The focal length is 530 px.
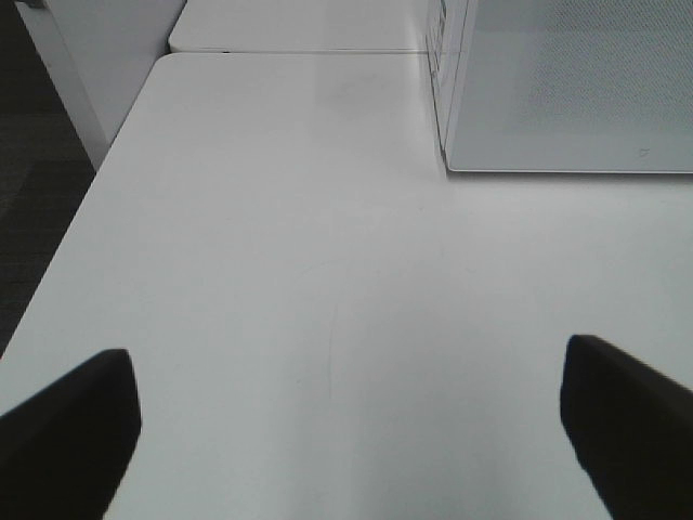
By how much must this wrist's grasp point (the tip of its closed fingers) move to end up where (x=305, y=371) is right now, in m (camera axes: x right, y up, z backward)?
(-0.028, -0.068, -0.274)

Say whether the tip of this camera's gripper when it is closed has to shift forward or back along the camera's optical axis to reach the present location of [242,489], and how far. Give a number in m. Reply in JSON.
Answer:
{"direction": "forward", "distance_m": 0.219}

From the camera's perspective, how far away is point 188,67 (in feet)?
2.263

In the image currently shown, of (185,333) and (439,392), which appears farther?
(185,333)

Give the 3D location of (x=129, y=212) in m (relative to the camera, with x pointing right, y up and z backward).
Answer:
(-0.205, 0.022, -0.512)

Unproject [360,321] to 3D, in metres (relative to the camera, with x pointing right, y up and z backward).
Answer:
(0.012, -0.067, -0.422)

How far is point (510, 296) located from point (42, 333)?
0.373 meters

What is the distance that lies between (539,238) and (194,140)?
37.1cm

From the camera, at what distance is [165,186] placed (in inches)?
21.15

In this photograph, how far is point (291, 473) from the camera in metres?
0.346

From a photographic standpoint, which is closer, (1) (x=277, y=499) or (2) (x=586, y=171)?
(1) (x=277, y=499)

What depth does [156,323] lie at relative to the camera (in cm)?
42.6

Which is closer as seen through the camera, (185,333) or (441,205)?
(185,333)

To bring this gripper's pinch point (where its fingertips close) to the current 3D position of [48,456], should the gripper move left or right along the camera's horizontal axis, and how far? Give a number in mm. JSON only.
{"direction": "left", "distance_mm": 48}

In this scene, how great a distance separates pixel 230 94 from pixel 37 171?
141.1cm

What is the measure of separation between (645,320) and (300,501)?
0.954 feet

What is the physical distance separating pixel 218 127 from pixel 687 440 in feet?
1.891

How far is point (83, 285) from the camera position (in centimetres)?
45.5

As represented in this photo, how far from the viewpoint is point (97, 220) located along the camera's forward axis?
0.507m

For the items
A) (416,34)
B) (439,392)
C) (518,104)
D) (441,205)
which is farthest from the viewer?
(416,34)

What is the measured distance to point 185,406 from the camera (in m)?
0.378

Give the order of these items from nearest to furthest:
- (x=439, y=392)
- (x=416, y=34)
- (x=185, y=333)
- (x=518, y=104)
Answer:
1. (x=439, y=392)
2. (x=185, y=333)
3. (x=518, y=104)
4. (x=416, y=34)

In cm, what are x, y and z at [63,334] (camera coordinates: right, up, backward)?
(-22.0, -7.7, -42.2)

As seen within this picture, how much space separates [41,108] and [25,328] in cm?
187.5

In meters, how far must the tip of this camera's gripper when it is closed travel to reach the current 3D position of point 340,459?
0.257

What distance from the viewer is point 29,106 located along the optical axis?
6.598ft

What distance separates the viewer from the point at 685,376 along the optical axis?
38.5 cm
